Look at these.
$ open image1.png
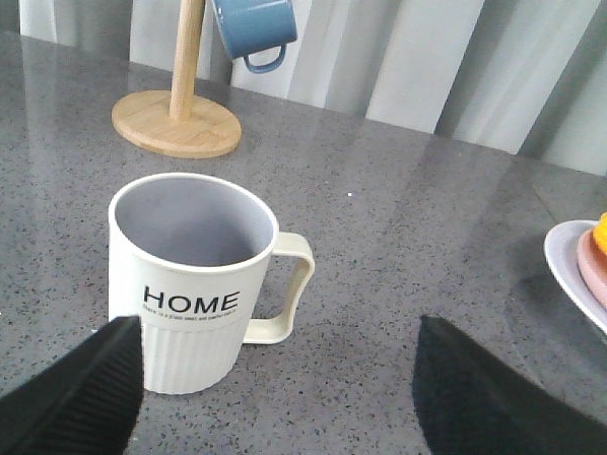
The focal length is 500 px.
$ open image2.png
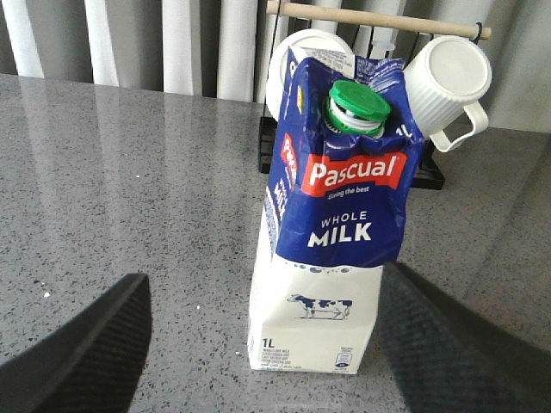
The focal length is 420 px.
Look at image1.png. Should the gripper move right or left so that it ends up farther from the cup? right
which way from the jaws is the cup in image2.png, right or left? right
